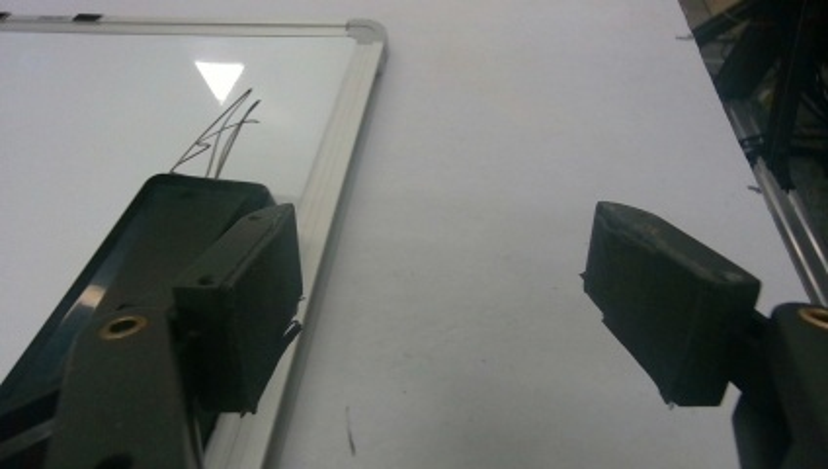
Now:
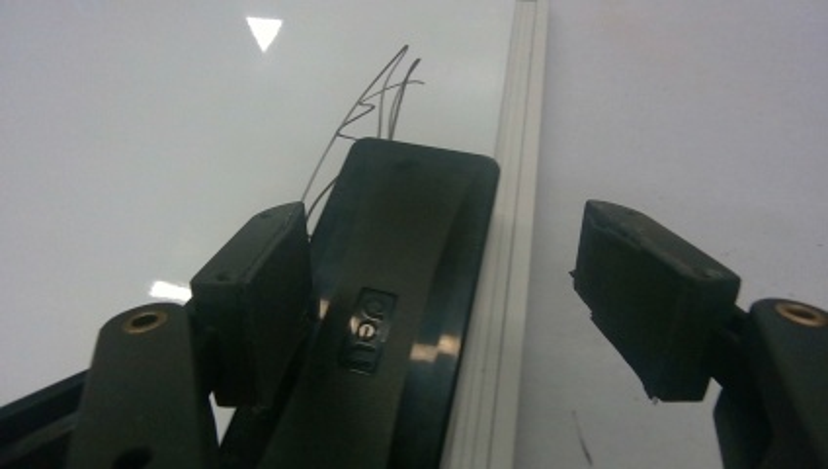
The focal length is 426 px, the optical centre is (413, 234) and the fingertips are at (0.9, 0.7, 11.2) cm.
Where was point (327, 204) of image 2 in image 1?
[109, 235]
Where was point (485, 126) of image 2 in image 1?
[304, 158]
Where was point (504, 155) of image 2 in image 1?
[315, 181]
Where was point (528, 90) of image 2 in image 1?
[345, 124]
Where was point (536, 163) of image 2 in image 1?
[340, 186]
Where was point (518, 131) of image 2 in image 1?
[331, 161]
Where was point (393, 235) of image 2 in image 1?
[160, 258]
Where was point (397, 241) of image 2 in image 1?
[162, 262]
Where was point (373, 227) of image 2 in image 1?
[145, 252]
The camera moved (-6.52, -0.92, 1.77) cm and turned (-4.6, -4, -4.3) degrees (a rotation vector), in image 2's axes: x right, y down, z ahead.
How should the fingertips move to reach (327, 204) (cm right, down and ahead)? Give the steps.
In image 1: (109, 235)
Lens distortion: small
With the camera's turn undone = (109, 235) rotated by (4.6, 4, 4.3) degrees = (152, 181)
Parallax in x = 152 - 327 = -175 px
Pixels from centre = 152 - 413 = -261 px
Depth = (focal length * move right - pixels from centre * move ahead) / parallax = (426 * (-6.52) - (-261) * 1.77) / (-175) = (-2777.52 - (-461.97)) / (-175) = -2315.55 / (-175) = 13.2 cm
Right of the camera = (x - centre x) * depth / focal length = (327 - 413) * 13.2 / 426 = -2.7 cm
Down from the camera = (y - centre y) * depth / focal length = (204 - 234) * 13.2 / 426 = -0.9 cm
Offset = (right, down, depth) - fingertips = (-2.7, -0.9, 13.2) - (0.9, 0.7, 11.2) = (-3.6, -1.6, 2.0) cm
Between the fingers? no
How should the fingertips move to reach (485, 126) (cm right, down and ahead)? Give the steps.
In image 1: (304, 158)
Lens distortion: small
With the camera's turn undone = (304, 158) rotated by (4.6, 4, 4.3) degrees = (341, 117)
Parallax in x = 341 - 485 = -144 px
Pixels from centre = 341 - 413 = -72 px
Depth = (focal length * move right - pixels from centre * move ahead) / parallax = (426 * (-6.52) - (-72) * 1.77) / (-144) = (-2777.52 - (-127.44)) / (-144) = -2650.08 / (-144) = 18.4 cm
Right of the camera = (x - centre x) * depth / focal length = (485 - 413) * 18.4 / 426 = 3.1 cm
Down from the camera = (y - centre y) * depth / focal length = (126 - 234) * 18.4 / 426 = -4.7 cm
Offset = (right, down, depth) - fingertips = (3.1, -4.7, 18.4) - (0.9, 0.7, 11.2) = (2.2, -5.4, 7.2) cm
Between the fingers? no
